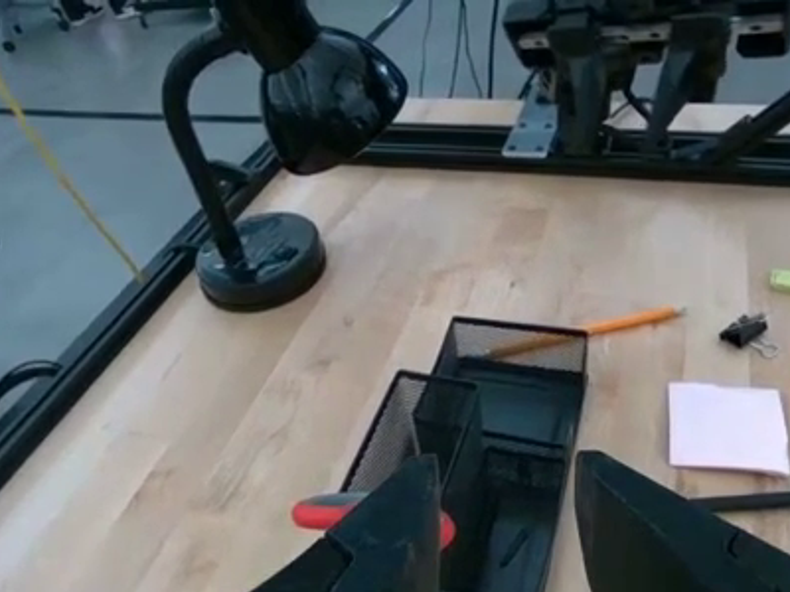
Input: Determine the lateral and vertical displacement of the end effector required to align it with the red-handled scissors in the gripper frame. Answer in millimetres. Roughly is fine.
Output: Jog 62 millimetres left and 90 millimetres down.
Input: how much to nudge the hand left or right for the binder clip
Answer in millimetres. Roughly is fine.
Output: My estimate is 221 millimetres right.
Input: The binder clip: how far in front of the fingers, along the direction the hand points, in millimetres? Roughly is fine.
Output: About 376 millimetres.
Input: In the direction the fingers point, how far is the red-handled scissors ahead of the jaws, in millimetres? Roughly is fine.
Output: Something like 126 millimetres.
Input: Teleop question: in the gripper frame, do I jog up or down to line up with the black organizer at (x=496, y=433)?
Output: Move the gripper down.
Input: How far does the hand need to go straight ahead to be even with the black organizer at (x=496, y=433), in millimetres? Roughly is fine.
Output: 287 millimetres forward.
